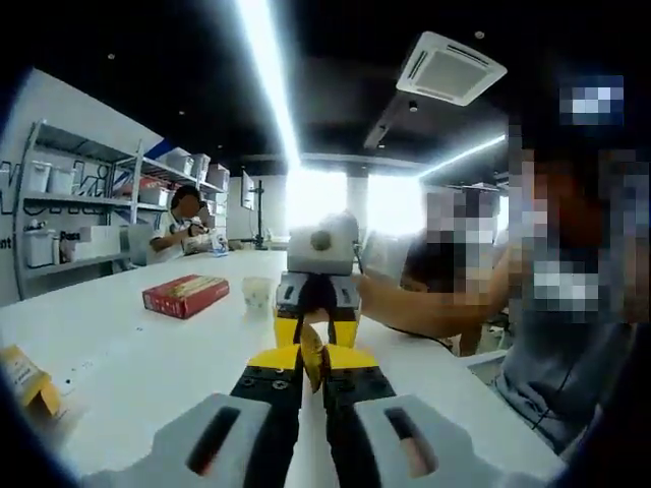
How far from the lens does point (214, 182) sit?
13.313 feet

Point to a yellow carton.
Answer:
(25, 378)

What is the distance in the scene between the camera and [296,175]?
5110 mm

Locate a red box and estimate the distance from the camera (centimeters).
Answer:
(185, 295), 43.2 centimeters

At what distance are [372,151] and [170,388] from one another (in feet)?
16.437

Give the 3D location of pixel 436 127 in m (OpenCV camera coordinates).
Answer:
(1.916, -1.957, 2.753)

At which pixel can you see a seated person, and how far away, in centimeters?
[181, 226], 143.5 centimeters

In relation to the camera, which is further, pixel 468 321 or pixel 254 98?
pixel 254 98

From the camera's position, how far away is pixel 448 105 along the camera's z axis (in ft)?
6.720

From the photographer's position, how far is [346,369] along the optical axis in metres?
0.082

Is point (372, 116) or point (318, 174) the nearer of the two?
point (372, 116)

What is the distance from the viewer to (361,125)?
322.0 centimetres

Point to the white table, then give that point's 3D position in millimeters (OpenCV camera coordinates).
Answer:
[153,357], at (-284, 188, 243)

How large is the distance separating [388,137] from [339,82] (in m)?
1.830

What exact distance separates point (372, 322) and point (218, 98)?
3.094 metres

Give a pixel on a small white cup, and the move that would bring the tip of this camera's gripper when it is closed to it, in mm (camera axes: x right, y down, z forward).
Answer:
[256, 293], offset (-144, 58, 350)

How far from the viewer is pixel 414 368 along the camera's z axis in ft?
0.898

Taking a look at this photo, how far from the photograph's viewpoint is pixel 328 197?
509.0 centimetres

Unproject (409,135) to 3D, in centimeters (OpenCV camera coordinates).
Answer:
(163.3, -203.3, 332.0)

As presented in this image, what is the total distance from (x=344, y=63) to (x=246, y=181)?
5.530 feet

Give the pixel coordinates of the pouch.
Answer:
(311, 366)

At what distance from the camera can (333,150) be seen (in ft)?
14.872

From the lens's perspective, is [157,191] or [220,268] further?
[157,191]
